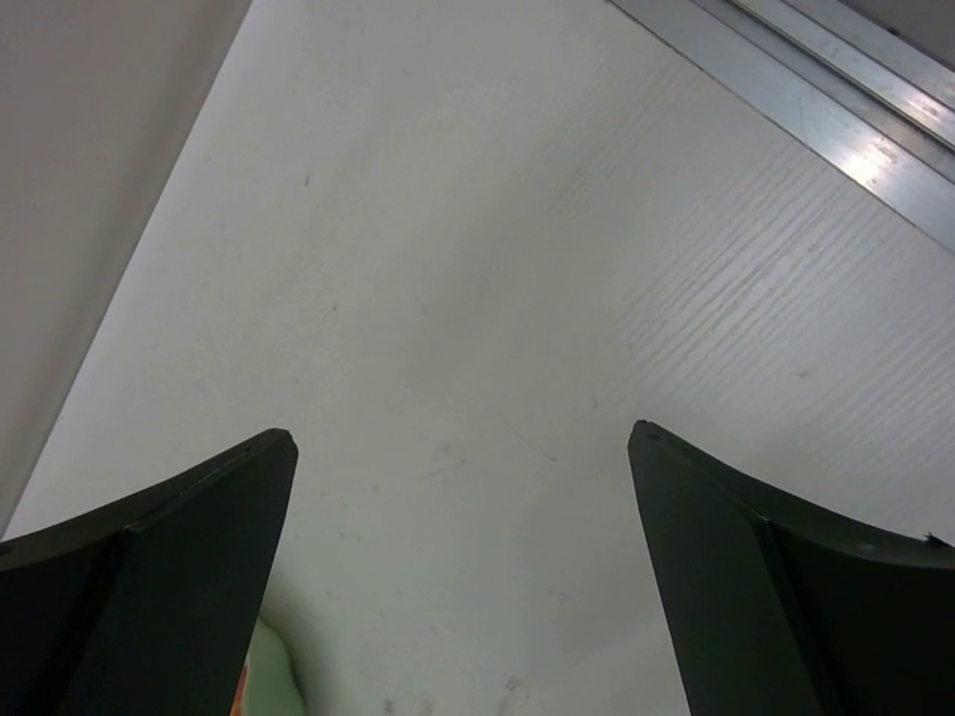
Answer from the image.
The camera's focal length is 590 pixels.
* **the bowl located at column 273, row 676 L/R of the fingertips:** left
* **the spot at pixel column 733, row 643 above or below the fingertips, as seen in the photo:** below
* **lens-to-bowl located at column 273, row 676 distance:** 36.7 cm
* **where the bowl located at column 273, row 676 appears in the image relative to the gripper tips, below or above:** below
